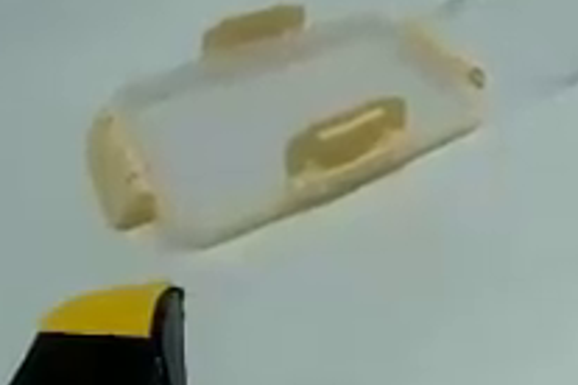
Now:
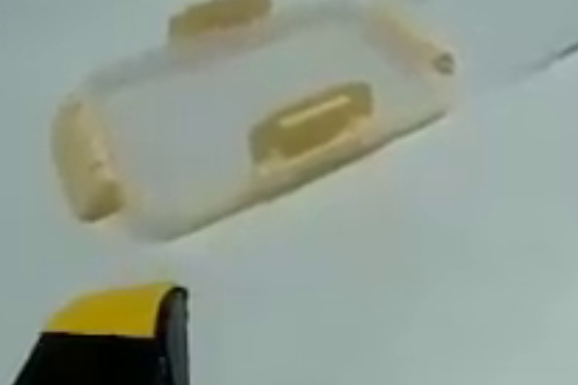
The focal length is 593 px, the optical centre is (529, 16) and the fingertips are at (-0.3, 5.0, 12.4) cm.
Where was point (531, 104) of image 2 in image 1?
[563, 118]
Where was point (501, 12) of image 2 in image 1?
[531, 27]
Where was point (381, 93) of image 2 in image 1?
[414, 107]
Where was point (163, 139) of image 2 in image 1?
[198, 151]
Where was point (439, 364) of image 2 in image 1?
[468, 373]
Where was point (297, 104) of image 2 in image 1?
[333, 118]
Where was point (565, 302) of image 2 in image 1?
out of view
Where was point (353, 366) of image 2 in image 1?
[382, 374]
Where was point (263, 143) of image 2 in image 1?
[299, 155]
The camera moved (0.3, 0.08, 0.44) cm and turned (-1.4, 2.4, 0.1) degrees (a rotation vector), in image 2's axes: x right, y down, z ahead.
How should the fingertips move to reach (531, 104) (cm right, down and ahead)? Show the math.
Same point in image 1: (563, 118)
Lens distortion: small
Corrected for the turn = (563, 118) rotated by (1.4, -2.4, -0.1) degrees = (538, 103)
Shift in x = 538 − 531 = 7 px, too small to triangulate
Depth ≈ 30.2 cm
Right of the camera = (x − centre x) × depth ÷ focal length = (531 − 529) × 30.2 ÷ 593 = 0.1 cm
Down from the camera = (y − centre y) × depth ÷ focal length = (104 − 16) × 30.2 ÷ 593 = 4.5 cm
From the fingertips = (right, down, depth) − fingertips = (0.1, 4.5, 30.2) − (-0.3, 5.0, 12.4) = (0.4, -0.5, 17.8) cm
Would closing now pinch that exact spot? no
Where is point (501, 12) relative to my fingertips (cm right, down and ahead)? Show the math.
Same point in image 1: (531, 27)
Lens distortion: small
Corrected for the turn = (531, 27) rotated by (1.4, -2.4, -0.1) degrees = (506, 13)
Shift in x = 506 − 501 = 5 px, too small to triangulate
Depth ≈ 38.2 cm
Right of the camera = (x − centre x) × depth ÷ focal length = (501 − 529) × 38.2 ÷ 593 = -1.8 cm
Down from the camera = (y − centre y) × depth ÷ focal length = (12 − 16) × 38.2 ÷ 593 = -0.3 cm
From the fingertips = (right, down, depth) − fingertips = (-1.8, -0.3, 38.2) − (-0.3, 5.0, 12.4) = (-1.5, -5.3, 25.8) cm
Would closing now pinch that exact spot? no
